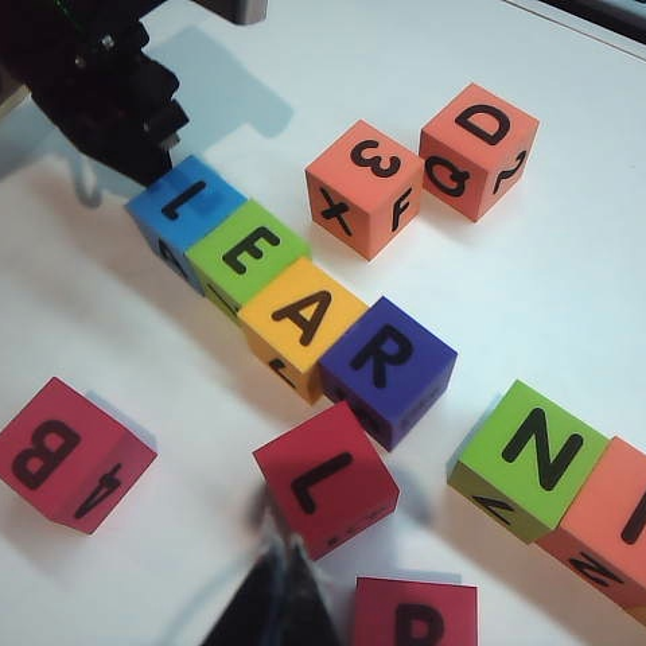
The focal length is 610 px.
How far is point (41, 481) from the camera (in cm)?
28.6
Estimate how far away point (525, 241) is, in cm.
39.1
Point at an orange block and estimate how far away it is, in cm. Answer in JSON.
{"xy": [475, 144], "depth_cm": 36.2}
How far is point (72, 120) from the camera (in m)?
0.30
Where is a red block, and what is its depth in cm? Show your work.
Location: (331, 485)
Edge pixels: (280, 508), (376, 451)
Size in the image = sqrt((376 - 280)^2 + (508 - 451)^2) = 112 px
Actual size: about 5.0 cm
Distance = focal length * actual size / size in the image = 610 * 5.0 / 112 = 27.2 cm
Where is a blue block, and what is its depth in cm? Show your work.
Location: (179, 209)
Edge pixels: (159, 254), (224, 181)
Size in the image = sqrt((224 - 159)^2 + (254 - 181)^2) = 98 px
Actual size: about 6.1 cm
Distance = focal length * actual size / size in the image = 610 * 6.1 / 98 = 38.0 cm
